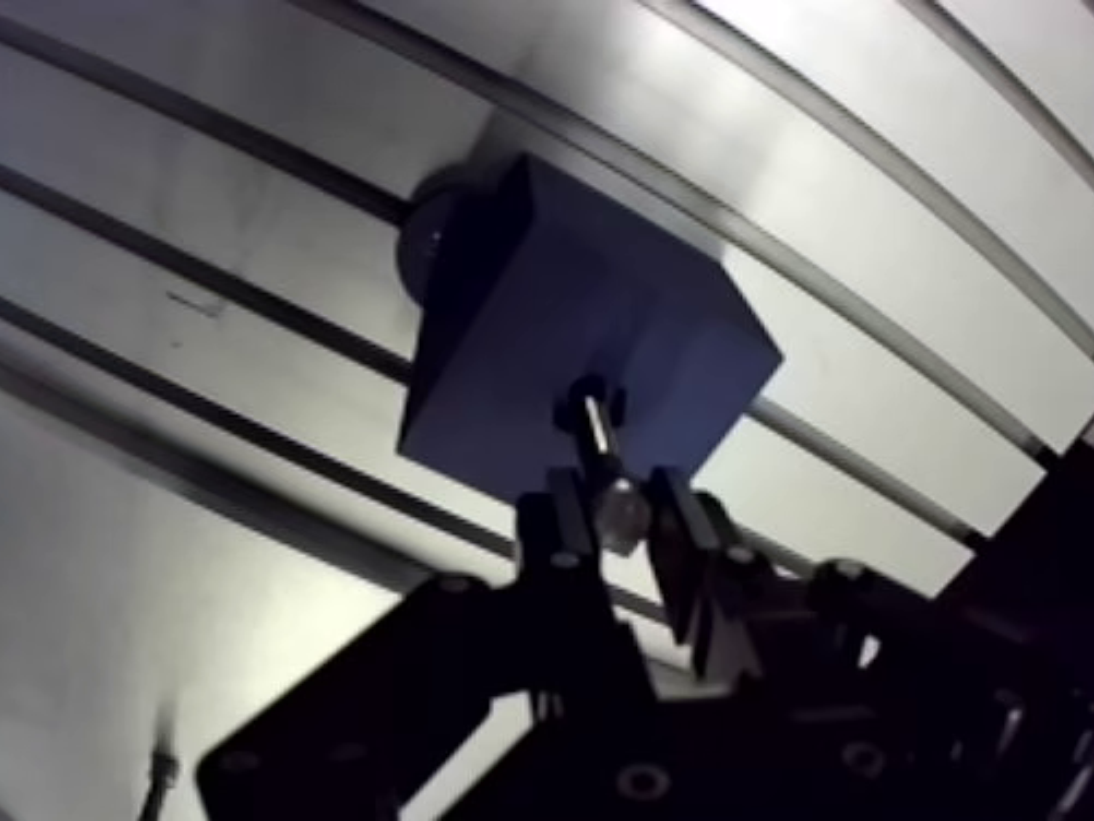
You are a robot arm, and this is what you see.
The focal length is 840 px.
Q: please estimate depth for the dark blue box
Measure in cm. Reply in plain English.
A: Around 19.6 centimeters.
